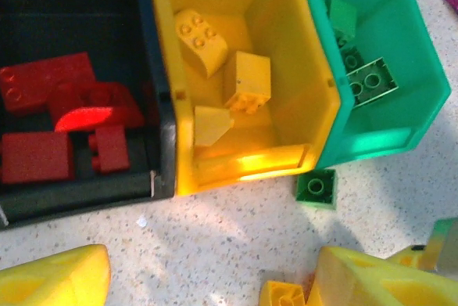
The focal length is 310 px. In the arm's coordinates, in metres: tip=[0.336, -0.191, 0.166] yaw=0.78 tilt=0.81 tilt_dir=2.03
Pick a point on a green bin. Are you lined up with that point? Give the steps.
Green bin: pixel (365, 138)
Where the gripper would land if lowered straight down: (148, 248)
Gap right in the picture ≈ 0.173 m
Gap up in the picture ≈ 0.093 m
Picture right, in the arm's axes = (cos(yaw), sin(yaw)) = (cos(0.78), sin(0.78)) = (0.711, 0.703)
Picture up, in the arm's axes = (-sin(yaw), cos(yaw)) = (-0.703, 0.711)
Move = gap right × picture right + gap up × picture up = 0.173 × (0.711, 0.703) + 0.093 × (-0.703, 0.711) = (0.058, 0.188) m
Target = tip + move = (0.336, -0.191) + (0.058, 0.188) = (0.394, -0.003) m
Distance to move = √(0.058² + 0.188²) = 0.197 m
Lined up (within 0.02 m)? 0.197 ≥ 0.02, so no
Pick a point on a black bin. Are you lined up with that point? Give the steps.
Black bin: pixel (59, 205)
Where the gripper would land if lowered straight down: (148, 248)
Gap right in the picture ≈ -0.062 m
Gap up in the picture ≈ 0.027 m
Picture right, in the arm's axes = (cos(yaw), sin(yaw)) = (cos(0.78), sin(0.78)) = (0.711, 0.703)
Picture up, in the arm's axes = (-sin(yaw), cos(yaw)) = (-0.703, 0.711)
Move = gap right × picture right + gap up × picture up = -0.062 × (0.711, 0.703) + 0.027 × (-0.703, 0.711) = (-0.063, -0.024) m
Target = tip + move = (0.336, -0.191) + (-0.063, -0.024) = (0.273, -0.215) m
Distance to move = √((-0.063)² + (-0.024)²) = 0.067 m
Lined up (within 0.02 m)? 0.067 ≥ 0.02, so no
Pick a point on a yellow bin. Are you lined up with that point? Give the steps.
Yellow bin: pixel (246, 171)
Where the gripper would land if lowered straight down: (148, 248)
Gap right in the picture ≈ 0.065 m
Gap up in the picture ≈ 0.058 m
Picture right, in the arm's axes = (cos(yaw), sin(yaw)) = (cos(0.78), sin(0.78)) = (0.711, 0.703)
Picture up, in the arm's axes = (-sin(yaw), cos(yaw)) = (-0.703, 0.711)
Move = gap right × picture right + gap up × picture up = 0.065 × (0.711, 0.703) + 0.058 × (-0.703, 0.711) = (0.005, 0.087) m
Target = tip + move = (0.336, -0.191) + (0.005, 0.087) = (0.341, -0.104) m
Distance to move = √(0.005² + 0.087²) = 0.087 m
Lined up (within 0.02 m)? 0.087 ≥ 0.02, so no
